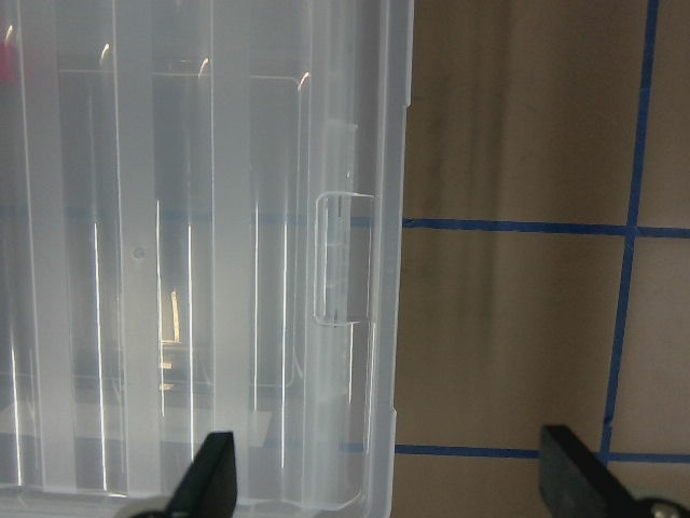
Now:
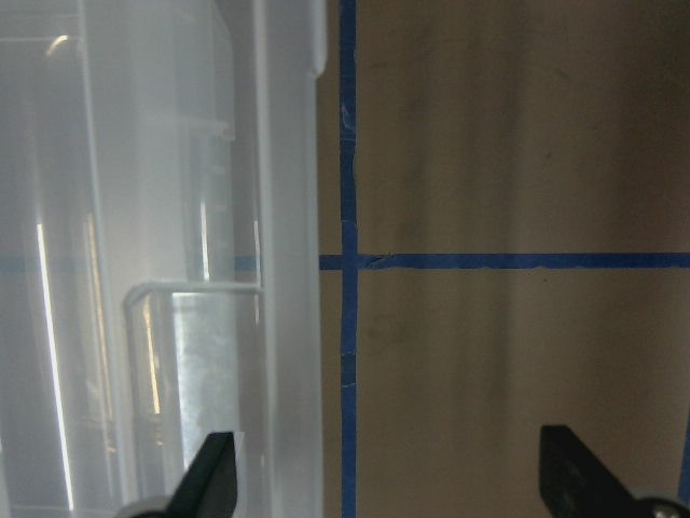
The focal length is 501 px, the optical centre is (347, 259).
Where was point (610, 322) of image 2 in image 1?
[560, 269]
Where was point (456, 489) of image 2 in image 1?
[456, 382]
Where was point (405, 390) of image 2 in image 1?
[424, 310]
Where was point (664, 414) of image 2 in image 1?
[597, 335]
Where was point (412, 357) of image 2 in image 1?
[429, 288]
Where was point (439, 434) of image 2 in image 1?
[445, 342]
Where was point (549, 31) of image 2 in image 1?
[522, 82]
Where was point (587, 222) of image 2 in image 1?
[545, 203]
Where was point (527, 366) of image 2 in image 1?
[505, 297]
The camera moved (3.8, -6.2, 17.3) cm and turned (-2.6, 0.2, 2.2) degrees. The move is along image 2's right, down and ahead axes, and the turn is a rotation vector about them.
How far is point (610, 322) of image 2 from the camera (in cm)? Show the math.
Match in image 1: (560, 269)
Lens distortion: small
Corrected for the turn = (560, 269) rotated by (2.6, -0.2, -2.2) degrees = (558, 238)
Disparity in y = 238 - 322 = -84 px
Pixels from centre = 238 - 259 = -21 px
Depth = (focal length × move down - pixels from centre × move ahead) / disparity = (501 × (-6.2) - (-21) × 17.3) / (-84) = (-3106.2 - (-363.3)) / (-84) = -2742.9 / (-84) = 32.7 cm
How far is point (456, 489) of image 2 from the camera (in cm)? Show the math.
Match in image 1: (456, 382)
Lens distortion: small
Corrected for the turn = (456, 382) rotated by (2.6, -0.2, -2.2) degrees = (457, 354)
Disparity in y = 354 - 489 = -135 px
Pixels from centre = 354 - 259 = 95 px
Depth = (focal length × move down - pixels from centre × move ahead) / disparity = (501 × (-6.2) - 95 × 17.3) / (-135) = (-3106.2 - 1643.5) / (-135) = -4749.7 / (-135) = 35.2 cm
